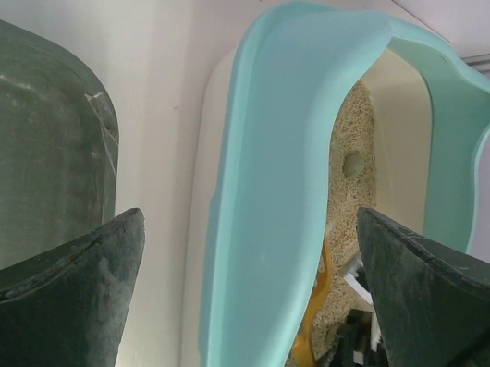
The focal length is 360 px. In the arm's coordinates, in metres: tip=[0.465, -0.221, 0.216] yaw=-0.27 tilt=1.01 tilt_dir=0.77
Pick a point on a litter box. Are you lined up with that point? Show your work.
Litter box: at (275, 93)
Spot straight below the gripper: (104, 186)
Gap right in the image: about 0.085 m
Gap up in the image: about 0.069 m
Image right, in the arm's axes = (cos(yaw), sin(yaw)) = (cos(-0.27), sin(-0.27)) = (0.964, -0.267)
Image up, in the arm's axes = (-sin(yaw), cos(yaw)) = (0.267, 0.964)
Move = gap right * image right + gap up * image up = 0.085 * (0.964, -0.267) + 0.069 * (0.267, 0.964) = (0.100, 0.044) m
New position = tip + move = (0.465, -0.221) + (0.100, 0.044) = (0.565, -0.177) m
Distance to move = sqrt(0.100^2 + 0.044^2) = 0.109 m
Lined up (within 0.02 m)? 0.109 >= 0.02, so no
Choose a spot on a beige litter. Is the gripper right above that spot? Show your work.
Beige litter: at (351, 138)
Spot straight below the gripper: (104, 186)
Gap right in the image: about 0.323 m
Gap up in the image: about 0.046 m
Image right, in the arm's axes = (cos(yaw), sin(yaw)) = (cos(-0.27), sin(-0.27)) = (0.964, -0.267)
Image up, in the arm's axes = (-sin(yaw), cos(yaw)) = (0.267, 0.964)
Move = gap right * image right + gap up * image up = 0.323 * (0.964, -0.267) + 0.046 * (0.267, 0.964) = (0.324, -0.042) m
New position = tip + move = (0.465, -0.221) + (0.324, -0.042) = (0.789, -0.263) m
Distance to move = sqrt(0.324^2 + (-0.042)^2) = 0.327 m
Lined up (within 0.02 m)? 0.327 >= 0.02, so no
